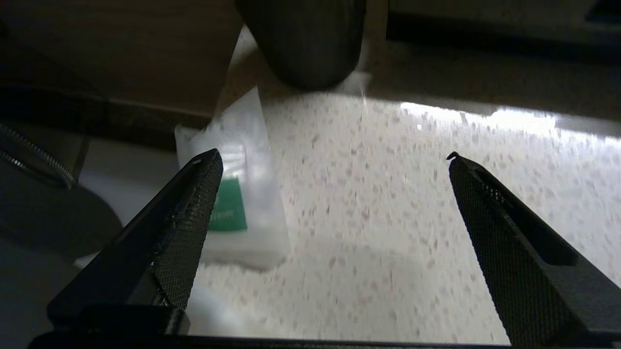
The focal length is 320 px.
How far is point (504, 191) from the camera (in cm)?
9.5
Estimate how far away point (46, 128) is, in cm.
53.2
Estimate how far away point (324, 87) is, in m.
0.194
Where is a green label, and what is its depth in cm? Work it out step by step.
Pixel: (227, 221)
Endpoints: (224, 178), (228, 231)
Span in the image = √((228 − 224)² + (231 − 178)²) = 53 px
True span ≈ 2.7 cm
Distance from the camera = focal length × true span / span in the image = 320 × 2.7 / 53 = 16.3 cm
